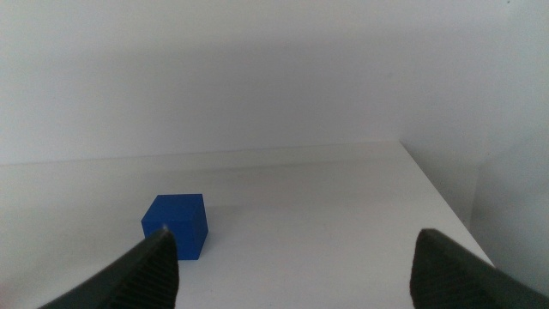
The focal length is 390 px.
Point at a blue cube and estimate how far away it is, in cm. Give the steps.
Position in the image: (176, 211)
Edge pixels: (142, 227), (207, 227)
Size in the image = 207 − 142 = 65 px
Real size ≈ 6.8 cm
Depth = focal length × real size ÷ size in the image = 390 × 6.8 ÷ 65 = 40.8 cm
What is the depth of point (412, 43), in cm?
59.9
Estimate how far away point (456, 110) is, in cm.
64.9
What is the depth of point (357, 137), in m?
0.666
